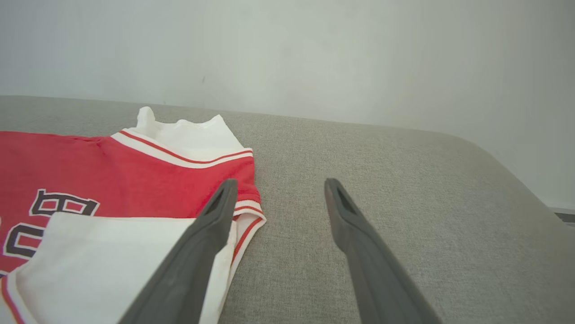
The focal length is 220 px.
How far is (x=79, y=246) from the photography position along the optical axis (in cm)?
14.5

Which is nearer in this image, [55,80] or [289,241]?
[289,241]

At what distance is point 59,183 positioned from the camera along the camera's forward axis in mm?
192

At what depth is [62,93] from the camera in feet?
1.85

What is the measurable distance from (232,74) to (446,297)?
0.52 m

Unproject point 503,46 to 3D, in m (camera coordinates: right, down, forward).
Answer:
(0.443, -0.233, 0.424)

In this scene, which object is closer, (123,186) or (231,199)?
(231,199)

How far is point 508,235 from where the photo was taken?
201 mm

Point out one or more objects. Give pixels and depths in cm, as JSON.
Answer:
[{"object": "pale wall", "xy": [314, 54], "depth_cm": 46.7}, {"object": "garment", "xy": [135, 166], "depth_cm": 21.0}]

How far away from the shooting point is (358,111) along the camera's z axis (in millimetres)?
532

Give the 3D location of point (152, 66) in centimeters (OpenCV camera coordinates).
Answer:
(-31.5, -22.0, 50.8)

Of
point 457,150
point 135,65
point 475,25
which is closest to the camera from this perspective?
point 457,150

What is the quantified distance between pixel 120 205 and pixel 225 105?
0.41 metres

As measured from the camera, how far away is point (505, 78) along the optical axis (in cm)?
45.7

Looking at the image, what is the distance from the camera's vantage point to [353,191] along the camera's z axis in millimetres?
224

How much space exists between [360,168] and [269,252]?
0.15m

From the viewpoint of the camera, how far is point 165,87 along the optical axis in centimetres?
53.6

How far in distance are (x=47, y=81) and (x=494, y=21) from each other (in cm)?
104.5
